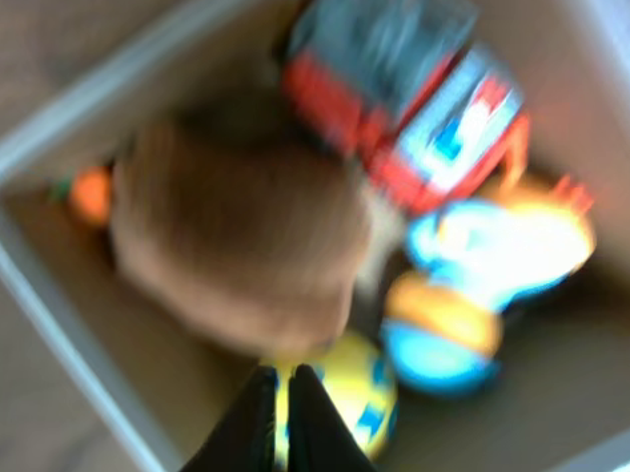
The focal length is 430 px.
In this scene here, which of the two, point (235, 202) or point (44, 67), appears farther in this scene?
point (44, 67)

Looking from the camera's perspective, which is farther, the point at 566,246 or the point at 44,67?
the point at 44,67

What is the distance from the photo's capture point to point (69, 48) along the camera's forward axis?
0.674 ft

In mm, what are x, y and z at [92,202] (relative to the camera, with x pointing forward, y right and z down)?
(156, -84, -13)

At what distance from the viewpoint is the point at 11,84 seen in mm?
206

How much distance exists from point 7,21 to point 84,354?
0.184 metres

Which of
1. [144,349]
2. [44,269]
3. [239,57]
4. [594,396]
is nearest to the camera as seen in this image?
[44,269]

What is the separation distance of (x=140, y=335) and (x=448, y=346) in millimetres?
124

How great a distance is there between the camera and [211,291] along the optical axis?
14.7 centimetres

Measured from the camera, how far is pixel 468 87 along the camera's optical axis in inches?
6.05

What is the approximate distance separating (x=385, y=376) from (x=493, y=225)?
0.078m

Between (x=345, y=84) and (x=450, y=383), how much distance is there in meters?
0.132

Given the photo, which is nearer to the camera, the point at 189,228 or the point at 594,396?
the point at 189,228

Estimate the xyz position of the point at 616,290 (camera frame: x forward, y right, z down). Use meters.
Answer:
(0.207, 0.135, 0.025)

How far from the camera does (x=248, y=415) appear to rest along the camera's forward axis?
7.1 centimetres

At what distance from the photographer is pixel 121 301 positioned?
0.149 meters

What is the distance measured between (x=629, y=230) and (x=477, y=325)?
6.8cm

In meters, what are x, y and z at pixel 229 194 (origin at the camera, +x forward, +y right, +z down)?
(0.147, -0.030, -0.014)

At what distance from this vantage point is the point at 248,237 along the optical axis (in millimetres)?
146

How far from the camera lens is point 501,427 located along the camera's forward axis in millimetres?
175

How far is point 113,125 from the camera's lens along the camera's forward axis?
0.150m

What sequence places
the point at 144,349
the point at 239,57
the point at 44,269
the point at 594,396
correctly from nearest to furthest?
1. the point at 44,269
2. the point at 144,349
3. the point at 594,396
4. the point at 239,57

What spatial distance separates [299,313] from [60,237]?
8.7 centimetres
